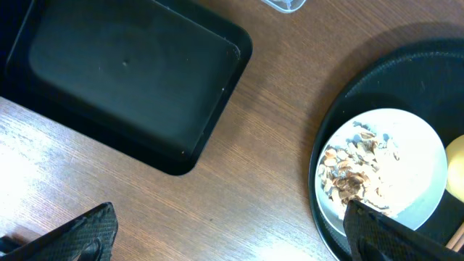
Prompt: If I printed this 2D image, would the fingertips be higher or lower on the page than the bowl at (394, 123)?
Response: Lower.

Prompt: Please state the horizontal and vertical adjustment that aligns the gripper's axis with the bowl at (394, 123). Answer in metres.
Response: Right by 0.223 metres, then down by 0.060 metres.

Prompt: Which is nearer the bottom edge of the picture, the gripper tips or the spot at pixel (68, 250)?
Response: The spot at pixel (68, 250).

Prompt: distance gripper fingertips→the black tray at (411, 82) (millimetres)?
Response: Approximately 355 millimetres.

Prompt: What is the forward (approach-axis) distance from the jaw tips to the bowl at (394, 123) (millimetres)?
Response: Approximately 224 millimetres.

